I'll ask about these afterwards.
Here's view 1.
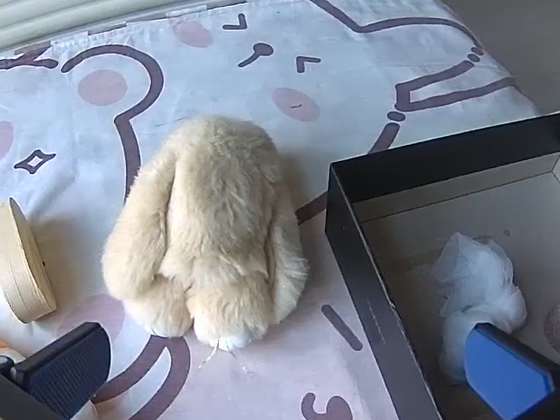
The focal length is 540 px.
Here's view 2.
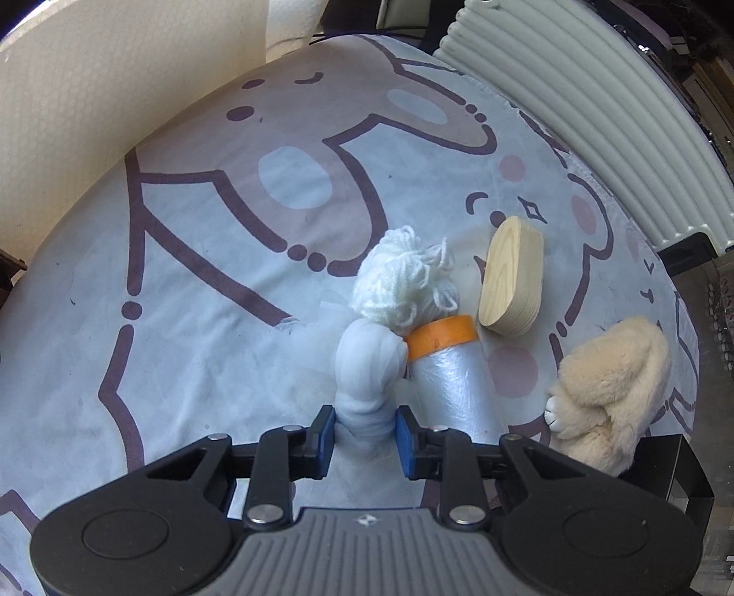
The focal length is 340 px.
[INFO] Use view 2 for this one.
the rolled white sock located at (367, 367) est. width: 1 inch
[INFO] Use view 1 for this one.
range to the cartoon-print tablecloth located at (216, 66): 19 inches
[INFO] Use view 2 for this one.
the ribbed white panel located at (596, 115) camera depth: 11 inches
